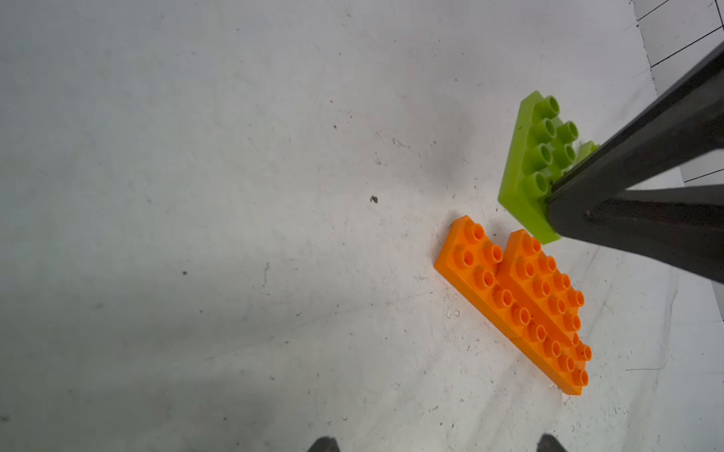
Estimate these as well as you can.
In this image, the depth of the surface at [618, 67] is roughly 40 cm.
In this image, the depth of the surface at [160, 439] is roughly 10 cm.
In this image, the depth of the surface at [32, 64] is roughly 11 cm.
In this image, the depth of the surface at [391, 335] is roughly 14 cm.
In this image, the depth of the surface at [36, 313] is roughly 10 cm.
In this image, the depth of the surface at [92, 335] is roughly 10 cm.
